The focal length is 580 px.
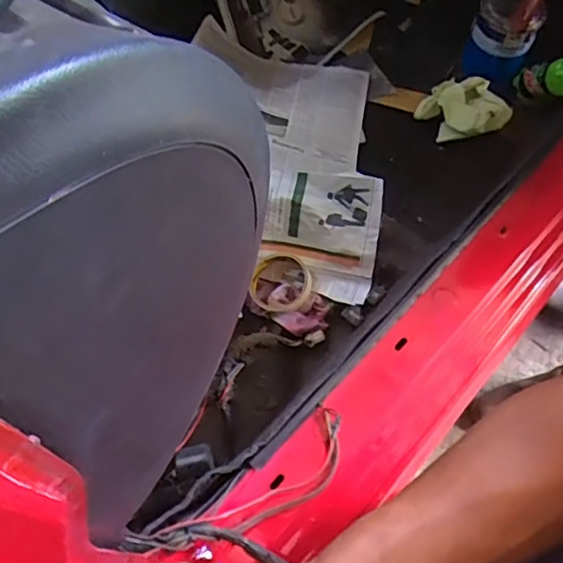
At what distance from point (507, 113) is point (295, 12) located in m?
0.485

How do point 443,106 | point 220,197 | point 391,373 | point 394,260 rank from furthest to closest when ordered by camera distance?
point 443,106
point 394,260
point 391,373
point 220,197

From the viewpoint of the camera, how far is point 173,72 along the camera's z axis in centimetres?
19.1

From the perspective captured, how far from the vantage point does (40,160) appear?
6.05 inches

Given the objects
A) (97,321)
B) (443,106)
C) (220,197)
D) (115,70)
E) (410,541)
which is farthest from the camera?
(443,106)

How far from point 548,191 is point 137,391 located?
71.7 cm

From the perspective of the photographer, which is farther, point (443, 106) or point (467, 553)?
point (443, 106)

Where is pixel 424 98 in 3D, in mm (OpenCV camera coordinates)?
(250, -320, 1010)

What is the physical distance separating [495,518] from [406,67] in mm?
1027

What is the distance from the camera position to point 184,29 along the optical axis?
1.032 meters

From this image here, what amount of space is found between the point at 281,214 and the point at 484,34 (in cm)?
51.7

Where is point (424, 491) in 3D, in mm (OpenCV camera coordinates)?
(74, 109, 300)

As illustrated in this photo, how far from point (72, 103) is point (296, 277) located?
694mm

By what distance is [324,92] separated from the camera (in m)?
1.030

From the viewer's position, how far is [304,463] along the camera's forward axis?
0.639m

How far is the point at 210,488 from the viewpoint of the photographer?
2.028 feet

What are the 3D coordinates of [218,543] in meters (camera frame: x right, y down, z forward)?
(-0.060, 0.248, 0.546)

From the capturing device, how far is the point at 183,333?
11.87 inches

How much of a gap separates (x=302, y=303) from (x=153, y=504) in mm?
324

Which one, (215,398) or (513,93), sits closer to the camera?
(215,398)

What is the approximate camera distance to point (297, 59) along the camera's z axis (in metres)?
1.117

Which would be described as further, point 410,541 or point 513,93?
point 513,93

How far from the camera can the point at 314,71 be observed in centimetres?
108.0
